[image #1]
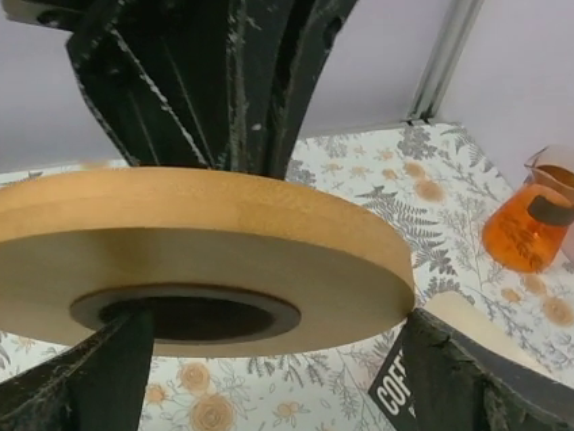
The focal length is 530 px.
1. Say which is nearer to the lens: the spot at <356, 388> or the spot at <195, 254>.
spot at <195, 254>
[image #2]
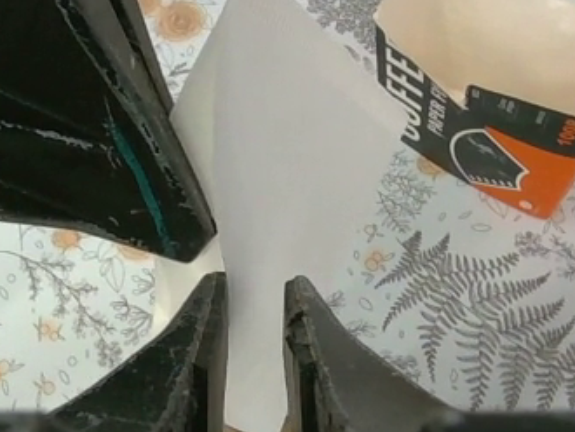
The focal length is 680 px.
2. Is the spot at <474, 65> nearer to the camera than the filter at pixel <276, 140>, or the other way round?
filter at pixel <276, 140>
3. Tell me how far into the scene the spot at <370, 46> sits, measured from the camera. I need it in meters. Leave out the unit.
0.517
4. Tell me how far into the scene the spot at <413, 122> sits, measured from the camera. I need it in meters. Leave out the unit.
0.444
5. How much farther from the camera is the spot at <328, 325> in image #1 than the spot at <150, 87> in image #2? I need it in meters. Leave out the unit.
0.020
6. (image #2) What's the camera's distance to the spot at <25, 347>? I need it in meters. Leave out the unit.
0.459
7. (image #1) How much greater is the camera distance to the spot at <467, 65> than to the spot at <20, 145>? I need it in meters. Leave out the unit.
0.113
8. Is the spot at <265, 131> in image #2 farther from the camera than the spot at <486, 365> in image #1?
yep
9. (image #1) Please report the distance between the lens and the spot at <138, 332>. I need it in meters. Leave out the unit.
0.135
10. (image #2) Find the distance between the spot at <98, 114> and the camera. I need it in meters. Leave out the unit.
0.129
